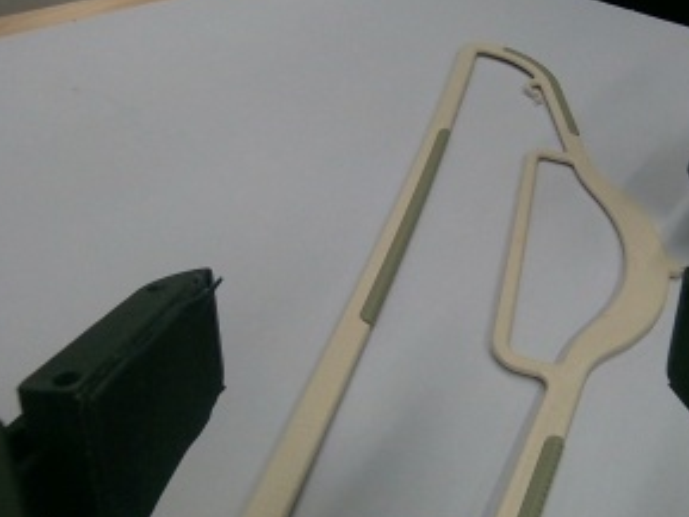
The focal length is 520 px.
camera-to-pixel (241, 86) distance - 33.3cm
pixel (420, 430) range from camera - 16.7cm
viewer distance to pixel (656, 465) - 15.7cm
